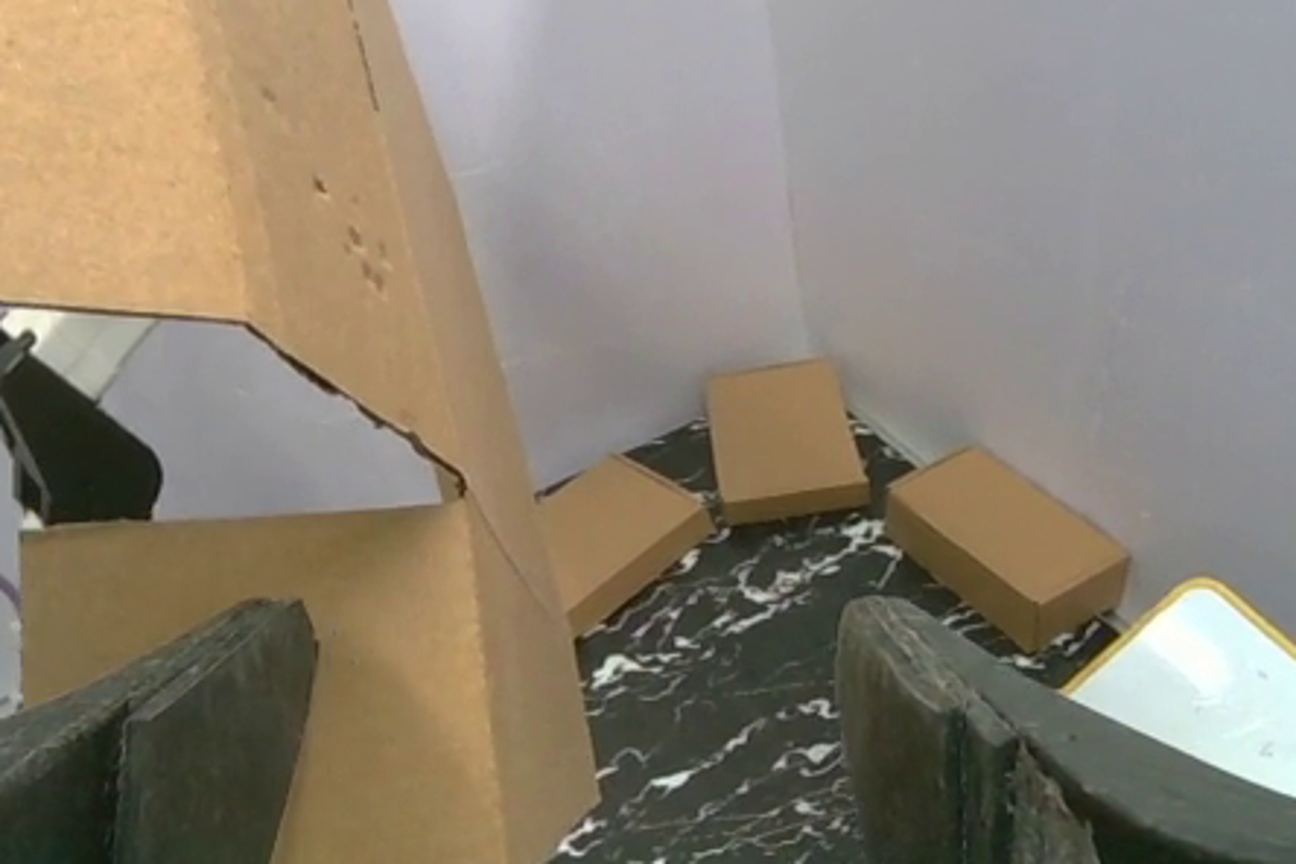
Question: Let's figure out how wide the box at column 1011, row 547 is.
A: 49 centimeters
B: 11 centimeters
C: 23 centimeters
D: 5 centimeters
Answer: B

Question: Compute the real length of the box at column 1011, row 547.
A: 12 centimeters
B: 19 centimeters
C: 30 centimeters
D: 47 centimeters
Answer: B

